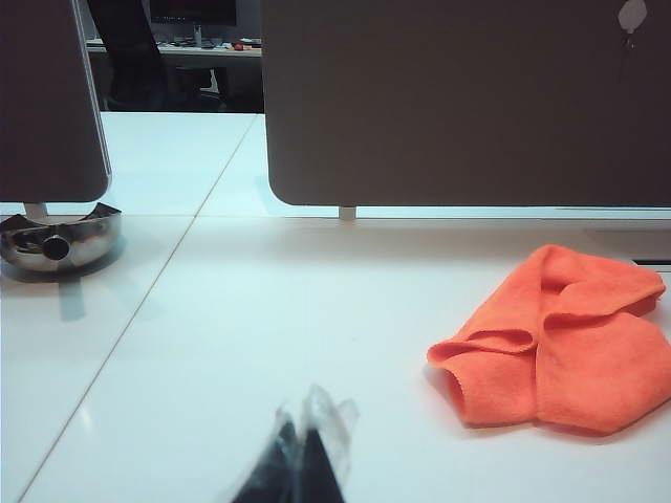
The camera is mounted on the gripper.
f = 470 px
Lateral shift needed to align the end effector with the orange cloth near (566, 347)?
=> 0.180m to the right
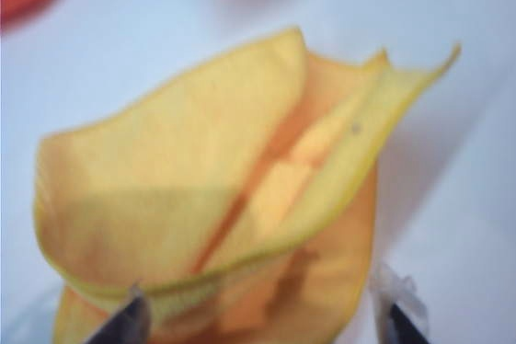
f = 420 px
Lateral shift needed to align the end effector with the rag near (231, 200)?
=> 0.022m to the left
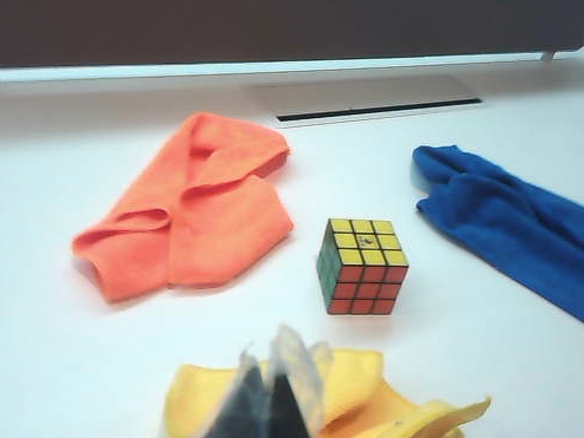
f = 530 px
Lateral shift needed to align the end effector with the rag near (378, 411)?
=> 0.050m to the right
